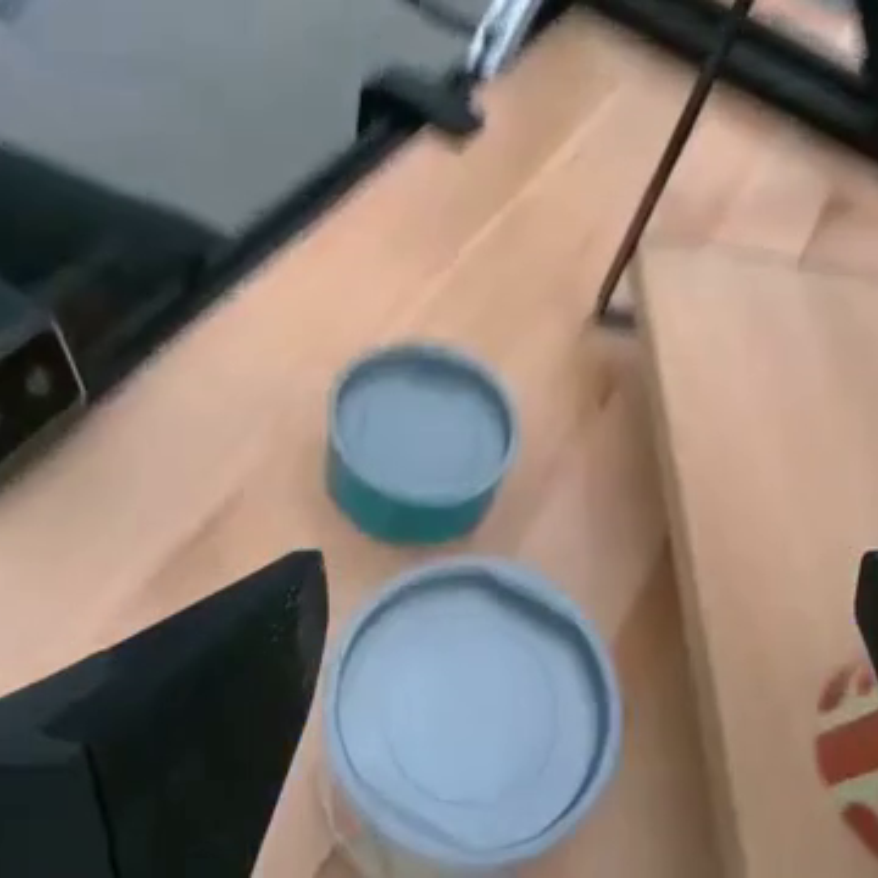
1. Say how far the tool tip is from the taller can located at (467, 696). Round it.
roughly 8 cm
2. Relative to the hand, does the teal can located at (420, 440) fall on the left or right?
left
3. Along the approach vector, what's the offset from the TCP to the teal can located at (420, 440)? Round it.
roughly 15 cm
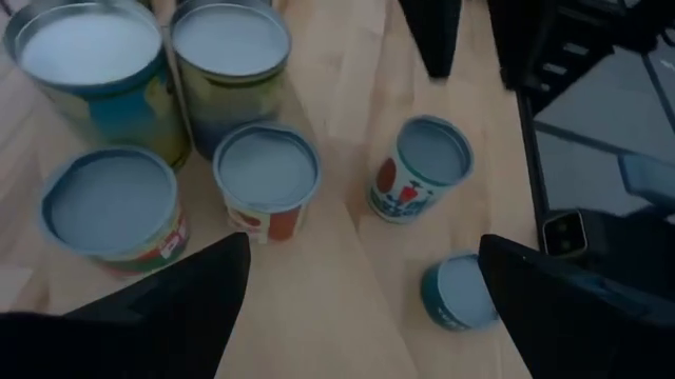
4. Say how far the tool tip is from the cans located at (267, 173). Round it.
roughly 12 cm
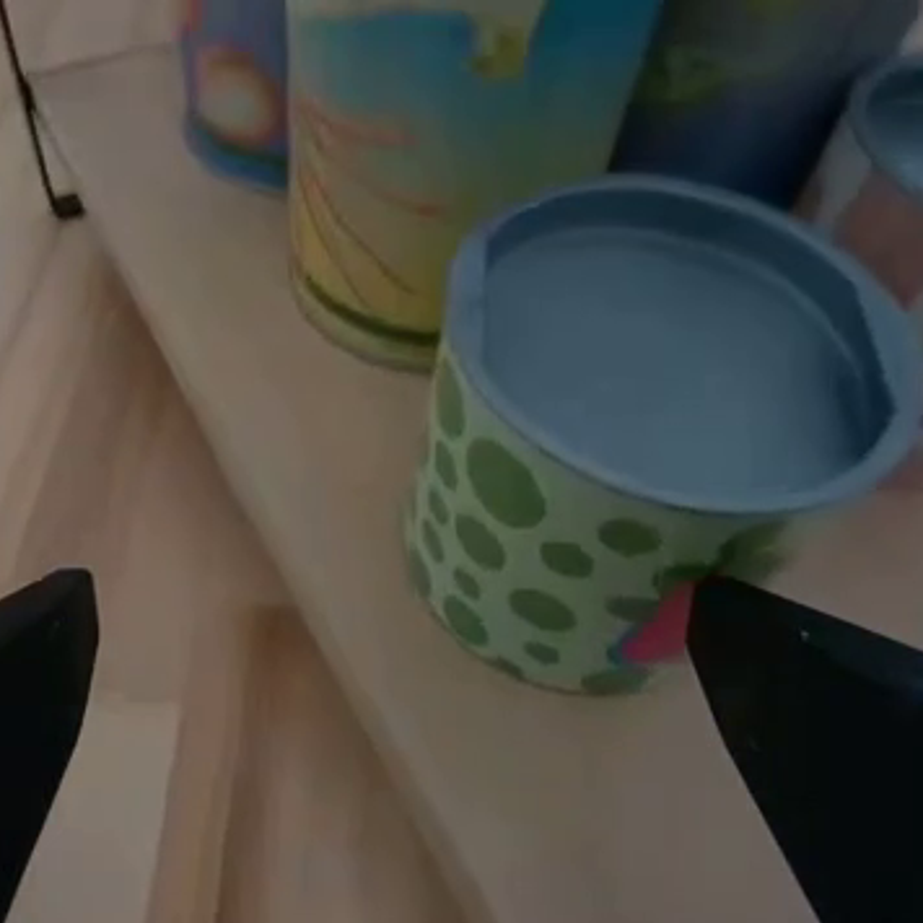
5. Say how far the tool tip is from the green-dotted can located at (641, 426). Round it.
roughly 4 cm
